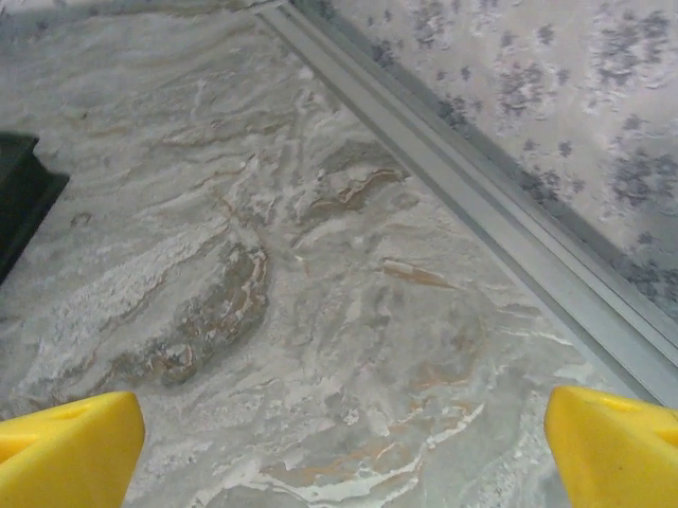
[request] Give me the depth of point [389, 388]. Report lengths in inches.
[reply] 9 inches
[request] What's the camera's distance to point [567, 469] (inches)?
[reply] 3 inches
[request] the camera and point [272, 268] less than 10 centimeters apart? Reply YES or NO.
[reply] NO
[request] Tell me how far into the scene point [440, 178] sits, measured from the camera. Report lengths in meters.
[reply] 0.33 meters
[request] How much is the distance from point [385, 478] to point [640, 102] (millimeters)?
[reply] 279 millimeters
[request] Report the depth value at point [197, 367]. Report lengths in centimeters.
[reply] 24 centimeters
